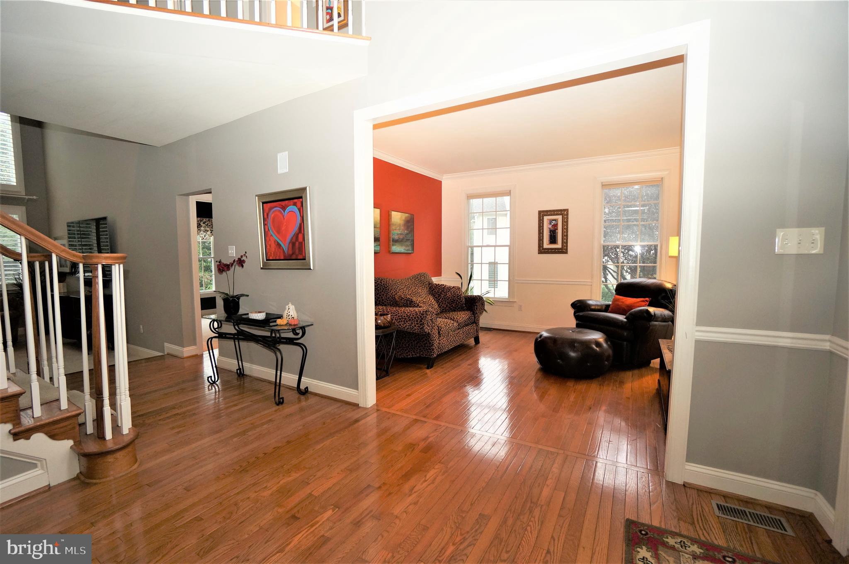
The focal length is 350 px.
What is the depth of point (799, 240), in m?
1.720
